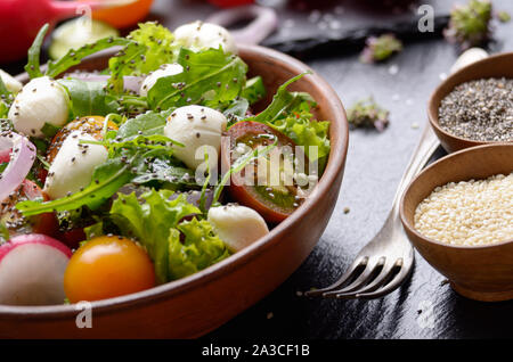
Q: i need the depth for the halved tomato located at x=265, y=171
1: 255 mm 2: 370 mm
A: 2
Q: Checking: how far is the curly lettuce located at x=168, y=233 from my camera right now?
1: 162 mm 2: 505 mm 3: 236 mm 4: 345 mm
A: 4
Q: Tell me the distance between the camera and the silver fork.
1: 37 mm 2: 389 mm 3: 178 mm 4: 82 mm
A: 2
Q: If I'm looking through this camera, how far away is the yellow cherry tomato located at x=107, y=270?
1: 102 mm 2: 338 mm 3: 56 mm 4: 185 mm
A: 2
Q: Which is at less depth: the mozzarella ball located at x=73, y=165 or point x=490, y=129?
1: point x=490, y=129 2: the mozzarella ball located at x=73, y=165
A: 2
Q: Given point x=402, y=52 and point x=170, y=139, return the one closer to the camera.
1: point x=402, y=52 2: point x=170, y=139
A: 2
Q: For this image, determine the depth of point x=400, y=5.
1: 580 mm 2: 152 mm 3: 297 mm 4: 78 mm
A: 1
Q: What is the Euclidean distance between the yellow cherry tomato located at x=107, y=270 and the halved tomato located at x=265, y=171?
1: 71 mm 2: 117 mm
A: 1
